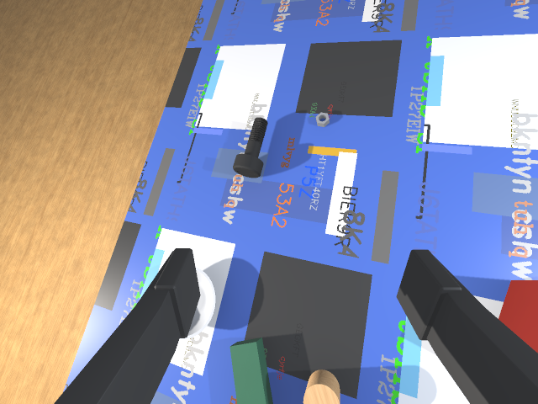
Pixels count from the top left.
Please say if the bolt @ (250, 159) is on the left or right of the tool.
left
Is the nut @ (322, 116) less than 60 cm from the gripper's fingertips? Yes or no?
yes
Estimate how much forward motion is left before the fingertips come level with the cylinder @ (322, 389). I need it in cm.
6 cm
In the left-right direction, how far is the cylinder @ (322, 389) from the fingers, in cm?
right by 4 cm
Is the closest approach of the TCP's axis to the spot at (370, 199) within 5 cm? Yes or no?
no
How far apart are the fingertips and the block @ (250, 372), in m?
0.23 m
